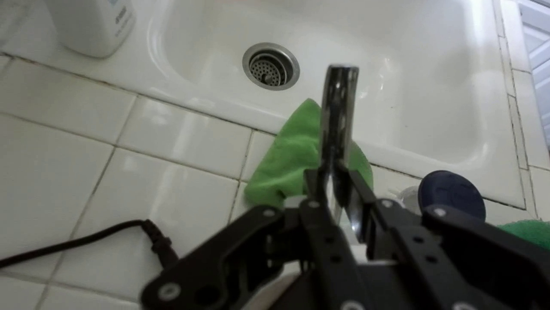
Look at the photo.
what depth is the surface at (108, 95) at
Give it in inches.

11.5

9.3 in: is the surface at (397, 240) farther than that from the camera?

No

distance camera the surface at (494, 50)
Give it in inches.

18.6

how far away is the surface at (194, 294) from the camera in this shot
Give it in inches.

3.3

